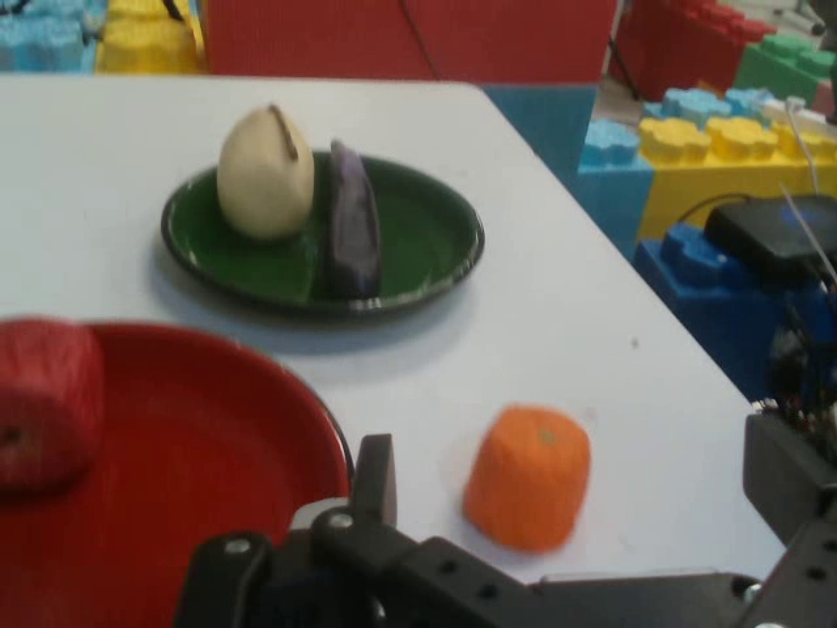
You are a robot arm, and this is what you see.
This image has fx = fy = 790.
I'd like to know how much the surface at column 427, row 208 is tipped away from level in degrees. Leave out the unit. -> 43
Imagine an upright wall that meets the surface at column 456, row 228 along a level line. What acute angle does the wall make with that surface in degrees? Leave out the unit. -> 38
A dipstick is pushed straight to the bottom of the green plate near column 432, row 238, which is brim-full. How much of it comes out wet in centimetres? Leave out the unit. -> 3.1
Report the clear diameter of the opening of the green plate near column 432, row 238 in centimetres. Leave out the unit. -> 20.5
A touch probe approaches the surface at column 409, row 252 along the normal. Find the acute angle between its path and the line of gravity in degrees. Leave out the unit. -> 4
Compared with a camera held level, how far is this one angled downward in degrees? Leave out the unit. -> 35
